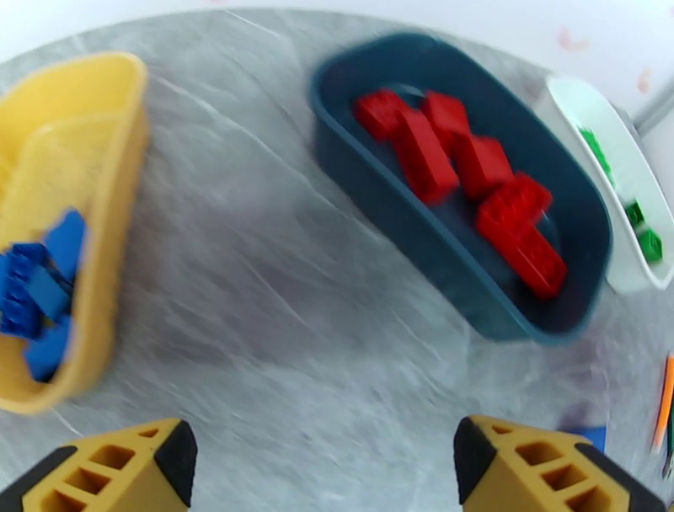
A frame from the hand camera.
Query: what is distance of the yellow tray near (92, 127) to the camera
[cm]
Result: 23.0cm
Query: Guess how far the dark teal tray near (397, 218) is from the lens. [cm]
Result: 20.7cm
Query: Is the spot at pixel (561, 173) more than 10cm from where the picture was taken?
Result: Yes
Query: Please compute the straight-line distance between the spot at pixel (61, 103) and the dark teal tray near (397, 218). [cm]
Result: 28.6cm
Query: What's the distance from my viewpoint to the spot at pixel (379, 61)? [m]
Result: 0.244m
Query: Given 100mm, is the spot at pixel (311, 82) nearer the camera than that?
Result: No
